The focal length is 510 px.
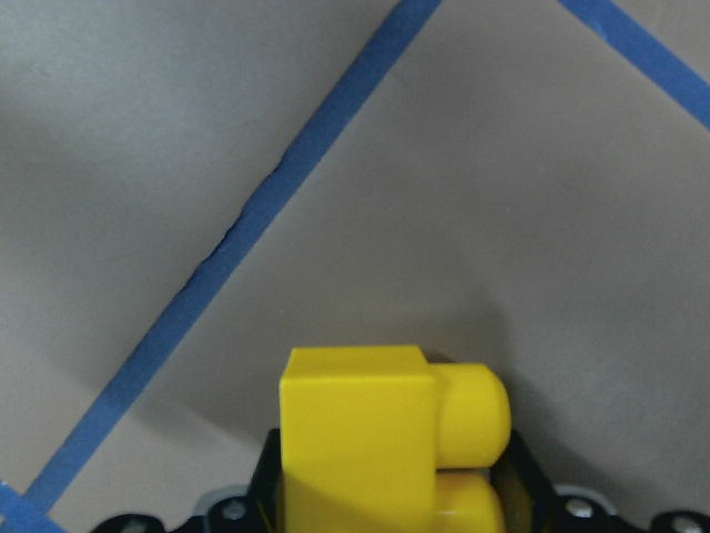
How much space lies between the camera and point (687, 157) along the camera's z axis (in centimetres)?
15.6

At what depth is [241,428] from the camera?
16.6 centimetres

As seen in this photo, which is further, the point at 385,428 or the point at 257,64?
the point at 257,64

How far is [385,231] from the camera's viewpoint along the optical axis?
0.524 feet

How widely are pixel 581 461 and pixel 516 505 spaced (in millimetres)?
42

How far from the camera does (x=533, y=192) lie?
15.8 cm

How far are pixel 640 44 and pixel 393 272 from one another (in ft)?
0.33

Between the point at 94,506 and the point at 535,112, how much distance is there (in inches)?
7.44

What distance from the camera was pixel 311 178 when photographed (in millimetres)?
159

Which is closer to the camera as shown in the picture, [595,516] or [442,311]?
[595,516]

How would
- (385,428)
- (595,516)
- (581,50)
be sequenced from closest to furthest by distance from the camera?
(595,516), (385,428), (581,50)

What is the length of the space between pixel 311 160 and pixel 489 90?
5.8cm

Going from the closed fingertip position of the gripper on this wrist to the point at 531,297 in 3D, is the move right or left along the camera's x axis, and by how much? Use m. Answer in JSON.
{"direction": "right", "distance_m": 0.042}

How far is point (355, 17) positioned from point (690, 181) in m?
0.11

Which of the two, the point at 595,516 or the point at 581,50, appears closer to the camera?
the point at 595,516

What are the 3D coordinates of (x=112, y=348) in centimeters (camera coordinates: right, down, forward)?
(-7.8, 2.5, 16.4)

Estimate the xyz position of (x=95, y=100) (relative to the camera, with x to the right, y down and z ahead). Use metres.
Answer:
(-0.081, -0.052, 0.158)

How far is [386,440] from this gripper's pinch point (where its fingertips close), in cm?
3.7

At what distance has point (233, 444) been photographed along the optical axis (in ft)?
0.55

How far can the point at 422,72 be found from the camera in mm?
156

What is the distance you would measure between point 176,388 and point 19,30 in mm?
121

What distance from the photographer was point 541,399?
0.16 meters

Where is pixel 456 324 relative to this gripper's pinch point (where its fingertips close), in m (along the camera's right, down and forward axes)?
(0.019, -0.040, 0.001)

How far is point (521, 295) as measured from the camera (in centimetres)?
16.0

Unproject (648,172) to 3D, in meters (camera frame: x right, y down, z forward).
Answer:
(0.089, -0.029, 0.157)

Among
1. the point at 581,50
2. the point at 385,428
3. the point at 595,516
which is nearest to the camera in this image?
the point at 595,516
